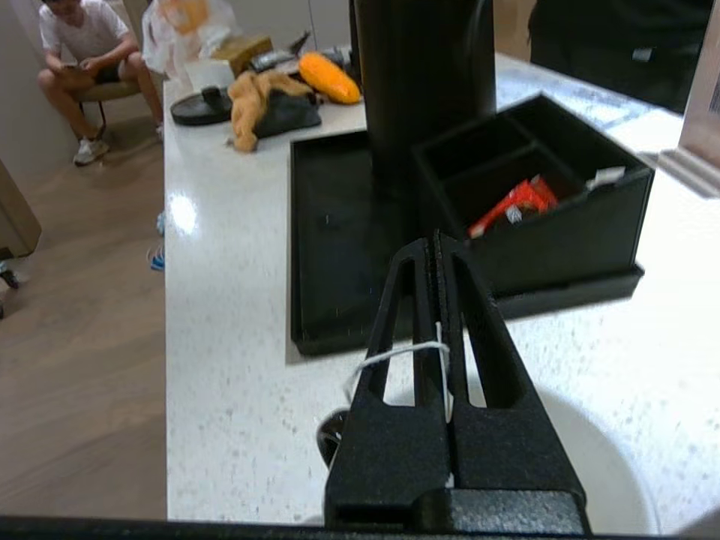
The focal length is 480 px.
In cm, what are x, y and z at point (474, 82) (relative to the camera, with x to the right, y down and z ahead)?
(10.2, -16.6, 42.1)

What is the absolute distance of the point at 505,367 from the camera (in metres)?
0.090

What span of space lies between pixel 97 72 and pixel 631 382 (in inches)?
137.83

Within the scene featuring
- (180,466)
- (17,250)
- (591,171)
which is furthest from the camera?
(17,250)

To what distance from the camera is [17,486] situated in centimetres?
134.1

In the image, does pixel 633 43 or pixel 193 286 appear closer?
pixel 193 286

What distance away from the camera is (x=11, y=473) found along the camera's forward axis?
54.43 inches

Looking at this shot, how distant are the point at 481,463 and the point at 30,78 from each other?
150.22 inches

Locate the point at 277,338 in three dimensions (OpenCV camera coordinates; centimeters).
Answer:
(-5.7, 4.8, 34.7)

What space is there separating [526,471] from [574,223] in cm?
25.7

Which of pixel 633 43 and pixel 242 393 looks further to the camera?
pixel 633 43

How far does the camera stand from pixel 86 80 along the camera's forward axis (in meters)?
3.043

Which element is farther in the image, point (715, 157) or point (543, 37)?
point (543, 37)

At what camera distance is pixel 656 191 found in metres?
0.431

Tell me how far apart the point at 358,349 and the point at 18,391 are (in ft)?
5.776

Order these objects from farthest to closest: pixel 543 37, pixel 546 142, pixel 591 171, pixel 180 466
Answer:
pixel 543 37 → pixel 546 142 → pixel 591 171 → pixel 180 466

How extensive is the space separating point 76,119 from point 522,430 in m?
3.750

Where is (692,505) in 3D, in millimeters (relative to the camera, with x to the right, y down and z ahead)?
(156, 111, 214)

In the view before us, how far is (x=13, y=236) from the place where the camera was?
2.298 metres

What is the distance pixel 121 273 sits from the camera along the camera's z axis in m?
2.121

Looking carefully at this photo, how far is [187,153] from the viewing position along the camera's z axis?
68.9cm

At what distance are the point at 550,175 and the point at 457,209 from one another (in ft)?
0.243

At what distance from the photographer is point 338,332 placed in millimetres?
321
